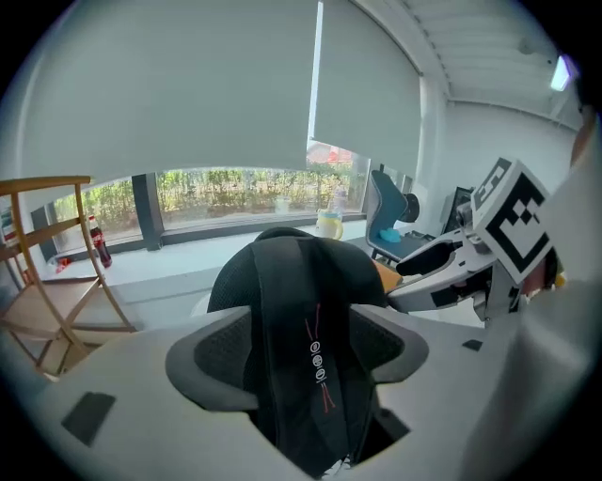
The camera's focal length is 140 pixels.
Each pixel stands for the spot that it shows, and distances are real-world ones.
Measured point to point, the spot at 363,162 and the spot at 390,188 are 0.544 meters apart.
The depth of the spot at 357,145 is 0.891 meters.
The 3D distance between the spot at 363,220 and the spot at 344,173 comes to 0.489 meters.
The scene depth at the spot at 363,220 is 1.335 meters.
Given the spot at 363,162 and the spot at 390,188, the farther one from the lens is the spot at 363,162.
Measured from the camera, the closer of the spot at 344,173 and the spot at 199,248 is the spot at 199,248.
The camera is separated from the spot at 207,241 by 0.703 meters.
